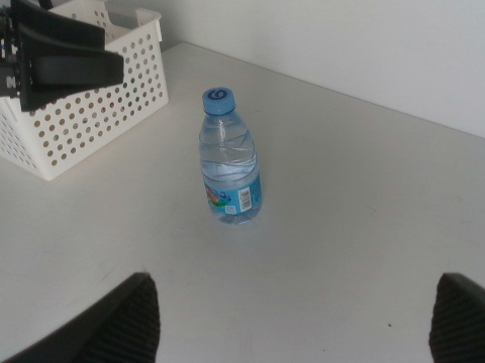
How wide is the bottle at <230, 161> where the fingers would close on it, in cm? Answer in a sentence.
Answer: The bottle at <230, 161> is roughly 6.1 centimetres across.
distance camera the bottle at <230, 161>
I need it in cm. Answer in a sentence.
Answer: The bottle at <230, 161> has a depth from the camera of 47.6 centimetres.
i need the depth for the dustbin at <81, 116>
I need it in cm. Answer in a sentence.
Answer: Relative to the camera, the dustbin at <81, 116> sits at a depth of 61.6 centimetres.
